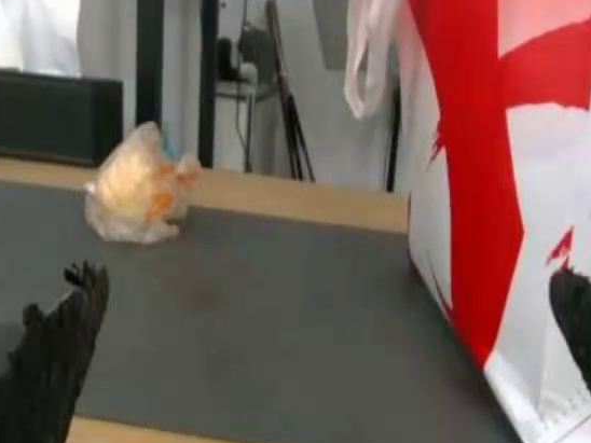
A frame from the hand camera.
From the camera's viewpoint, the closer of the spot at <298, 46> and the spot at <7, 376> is the spot at <7, 376>.
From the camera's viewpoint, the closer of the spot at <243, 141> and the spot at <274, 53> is the spot at <243, 141>.
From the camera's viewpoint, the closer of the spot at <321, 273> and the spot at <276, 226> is the spot at <321, 273>.
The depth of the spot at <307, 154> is 3.03 m.
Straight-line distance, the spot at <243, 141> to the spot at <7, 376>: 1.96 m.
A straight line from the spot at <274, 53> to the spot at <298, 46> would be 0.32 m long.
